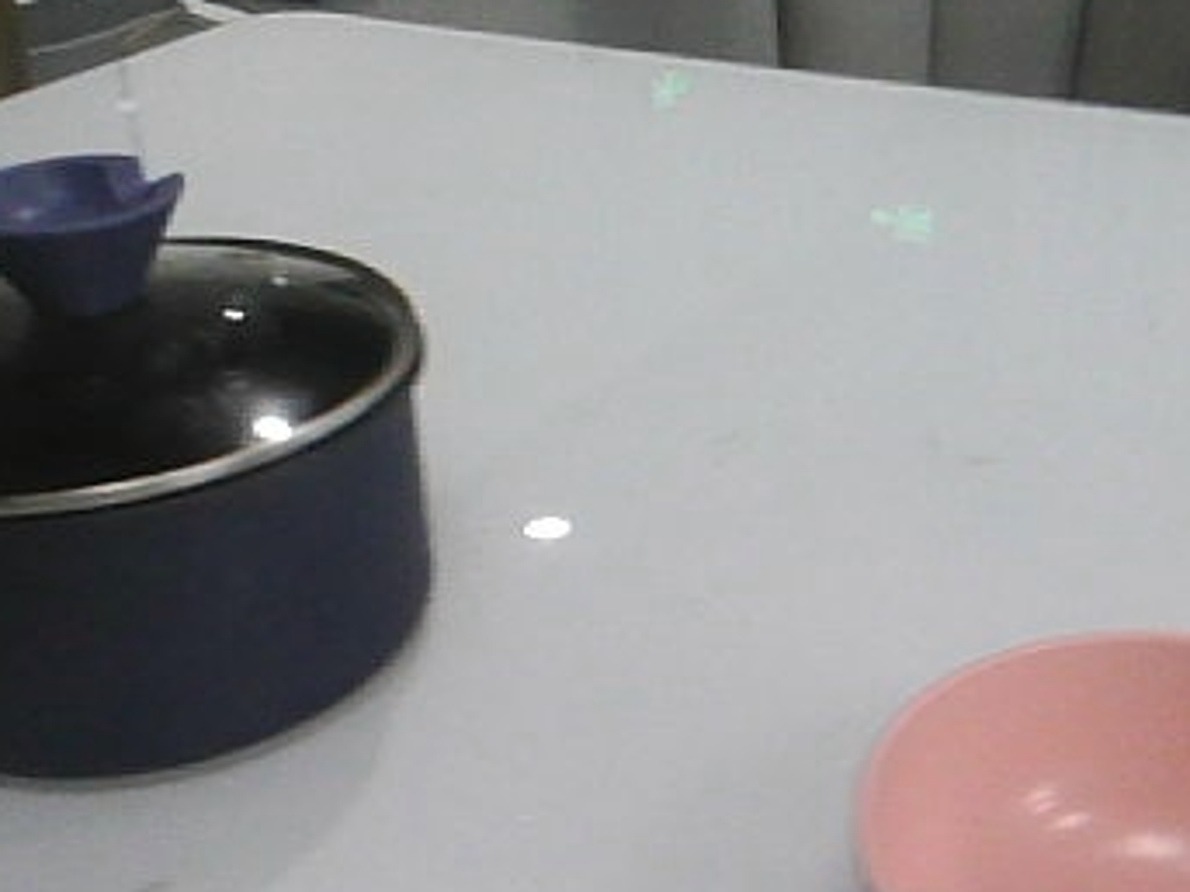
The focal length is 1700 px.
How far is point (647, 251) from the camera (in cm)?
78.3
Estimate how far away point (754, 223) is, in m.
0.814
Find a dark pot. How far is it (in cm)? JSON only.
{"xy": [123, 543], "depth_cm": 40.6}
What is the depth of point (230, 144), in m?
0.918
